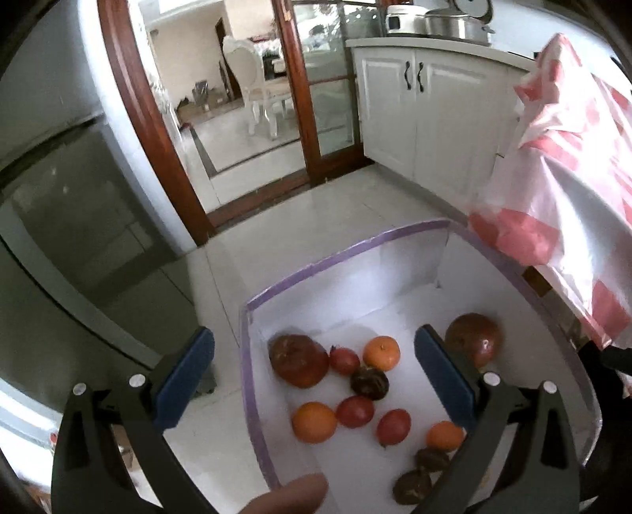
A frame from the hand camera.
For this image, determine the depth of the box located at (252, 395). Close to 15.4 cm.
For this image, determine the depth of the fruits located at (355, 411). Close to 20.2 cm.
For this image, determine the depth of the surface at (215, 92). Close to 278.4 cm.
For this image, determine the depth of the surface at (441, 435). Close to 16.4 cm.
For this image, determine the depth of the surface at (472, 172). Close to 73.3 cm.
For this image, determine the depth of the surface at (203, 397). Close to 63.1 cm.
